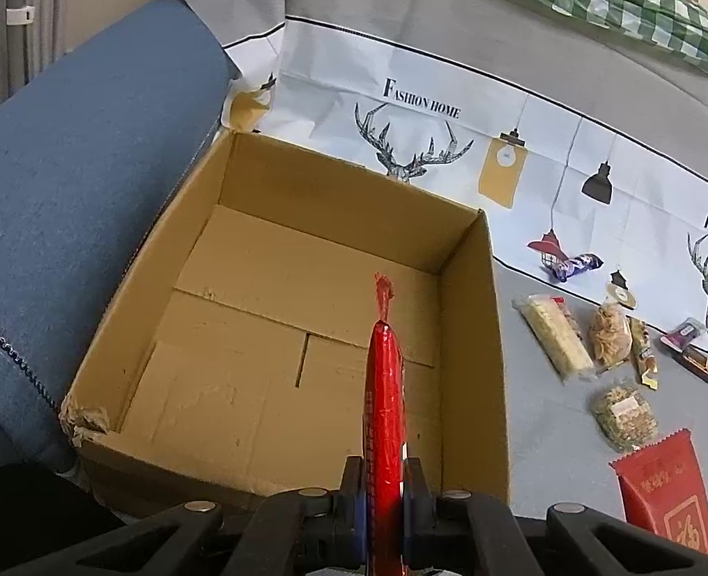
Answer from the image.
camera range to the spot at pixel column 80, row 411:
10.1 inches.
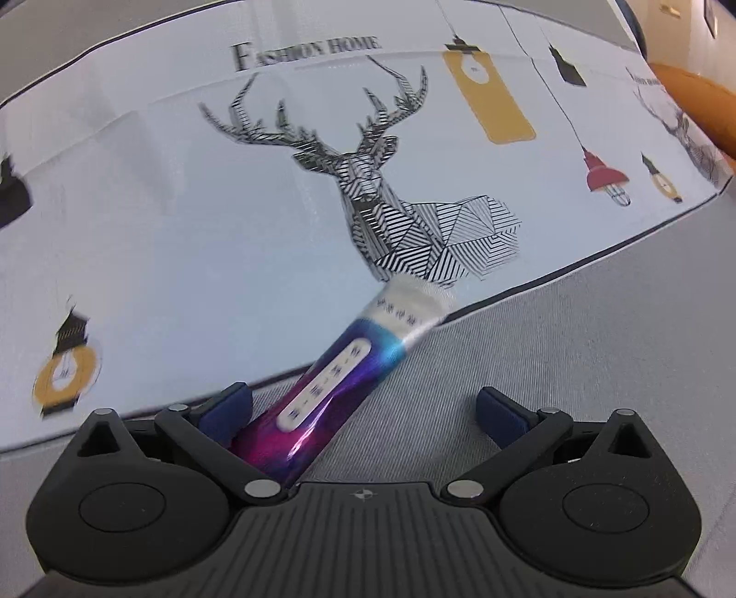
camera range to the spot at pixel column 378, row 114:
9.2 inches.
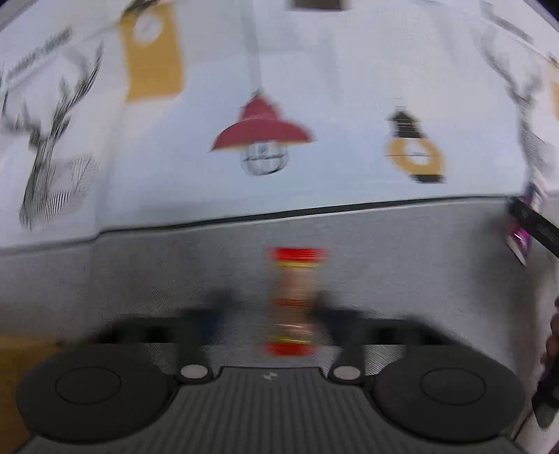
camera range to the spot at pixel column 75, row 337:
5.8 inches.
